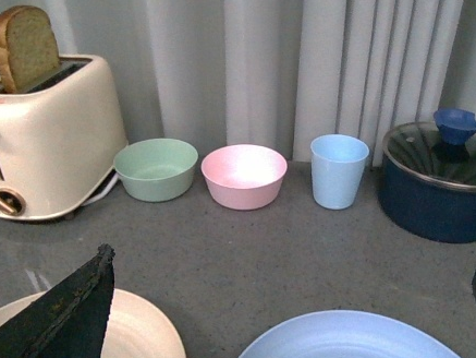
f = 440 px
### For a two-finger grasp, how wide is the pink bowl at <244, 174>? In m, please.
0.105

### Tell me how far it is between the green bowl at <154, 168> and the pink bowl at <244, 174>. In m, please.
0.137

